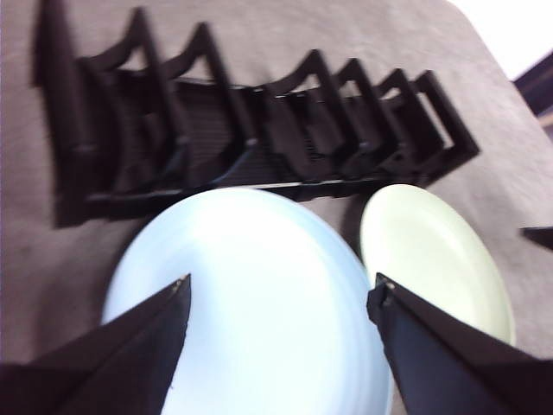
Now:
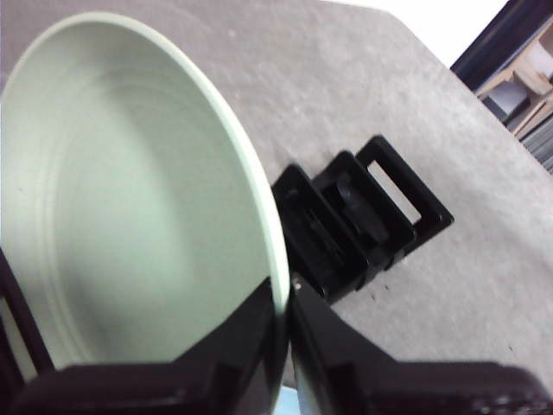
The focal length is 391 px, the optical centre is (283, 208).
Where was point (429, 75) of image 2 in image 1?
[483, 68]
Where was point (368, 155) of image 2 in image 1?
[419, 86]
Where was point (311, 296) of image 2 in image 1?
on the gripper
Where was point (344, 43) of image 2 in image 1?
[411, 16]
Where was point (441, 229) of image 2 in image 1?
[467, 158]
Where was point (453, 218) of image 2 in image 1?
[480, 150]
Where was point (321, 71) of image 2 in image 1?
[386, 29]
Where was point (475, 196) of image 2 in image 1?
[502, 172]
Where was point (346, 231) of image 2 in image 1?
[388, 117]
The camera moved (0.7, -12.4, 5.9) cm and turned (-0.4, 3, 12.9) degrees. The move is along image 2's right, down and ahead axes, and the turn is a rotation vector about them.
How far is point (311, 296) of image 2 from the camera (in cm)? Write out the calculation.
In image 1: it moves with the camera, so can't triangulate
Depth by eye ≈ 11.2 cm
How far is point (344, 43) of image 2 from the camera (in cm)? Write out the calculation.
In image 1: (411, 16)
Lens distortion: small
With the camera's turn undone = (411, 16) rotated by (0.4, -3, -12.9) degrees = (344, -6)
Disparity in y = -6 - 43 = -49 px
Pixels from centre = -6 - 208 = -214 px
Depth = (focal length · move down - pixels from centre · move ahead) / disparity = (391 · (-12.4) - (-214) · 5.9) / (-49) = (-4848.4 - (-1262.6)) / (-49) = -3585.8 / (-49) = 73.2 cm
